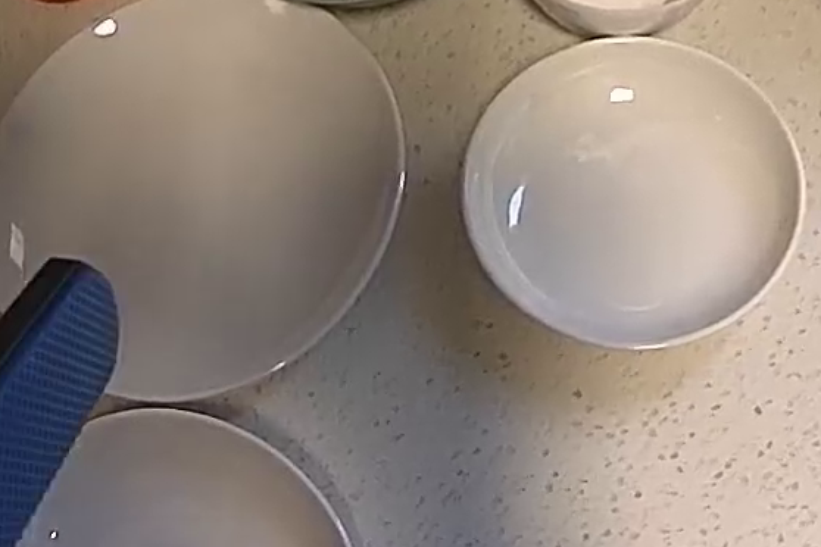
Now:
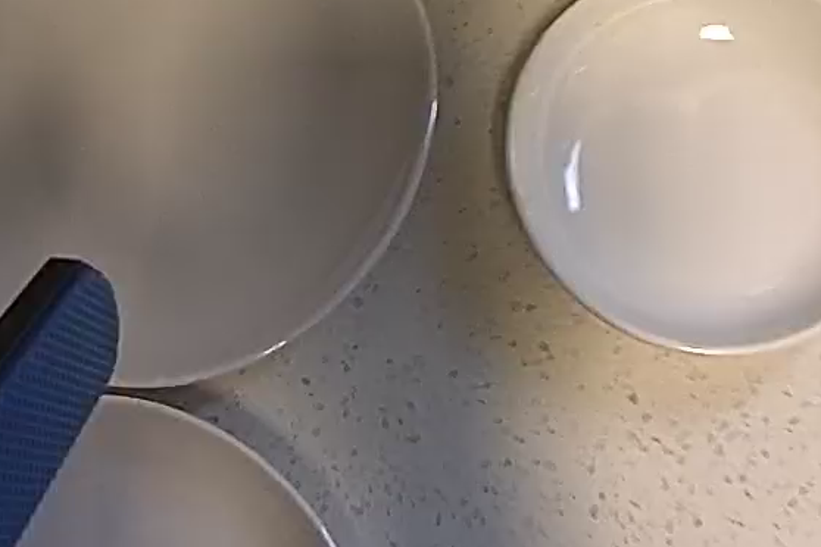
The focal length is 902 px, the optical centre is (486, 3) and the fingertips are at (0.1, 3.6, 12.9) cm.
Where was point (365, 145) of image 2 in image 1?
[347, 202]
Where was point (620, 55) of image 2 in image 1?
[551, 118]
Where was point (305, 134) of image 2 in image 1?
[300, 197]
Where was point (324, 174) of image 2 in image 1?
[317, 227]
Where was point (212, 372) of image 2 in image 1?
[229, 387]
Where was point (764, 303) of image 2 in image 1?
[682, 308]
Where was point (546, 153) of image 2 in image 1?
[494, 200]
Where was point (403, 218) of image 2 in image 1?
[381, 258]
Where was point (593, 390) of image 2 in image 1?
[543, 388]
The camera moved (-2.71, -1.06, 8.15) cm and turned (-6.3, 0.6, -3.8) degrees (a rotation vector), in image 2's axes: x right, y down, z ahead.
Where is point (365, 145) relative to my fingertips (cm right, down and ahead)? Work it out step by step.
In image 1: (347, 202)
Lens distortion: too large to triangulate
Depth by eye: about 34.5 cm
Right of the camera = (x - centre x) * depth / focal length = (365 - 486) * 34.5 / 902 = -4.6 cm
Down from the camera = (y - centre y) * depth / focal length = (145 - 3) * 34.5 / 902 = 5.4 cm
From the fingertips = (right, down, depth) - fingertips = (-4.6, 5.4, 34.5) - (0.1, 3.6, 12.9) = (-4.7, 1.8, 21.6) cm
Between the fingers? no
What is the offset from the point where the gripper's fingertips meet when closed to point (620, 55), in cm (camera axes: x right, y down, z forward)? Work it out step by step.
In image 1: (551, 118)
Lens distortion: small
With the camera's turn undone = (551, 118) rotated by (6.3, -0.6, 3.8) degrees = (537, 22)
Shift in x = 537 - 620 = -83 px
Pixels from centre = 537 - 486 = 51 px
Depth = (focal length * move right - pixels from centre * move ahead) / shift = (902 * (-2.71) - 51 * 8.15) / (-83) = (-2444.42 - 415.65) / (-83) = -2860.07 / (-83) = 34.5 cm
Right of the camera = (x - centre x) * depth / focal length = (620 - 486) * 34.5 / 902 = 5.1 cm
Down from the camera = (y - centre y) * depth / focal length = (55 - 3) * 34.5 / 902 = 2.0 cm
From the fingertips = (right, down, depth) - fingertips = (5.1, 2.0, 34.5) - (0.1, 3.6, 12.9) = (5.0, -1.6, 21.6) cm
Between the fingers? no
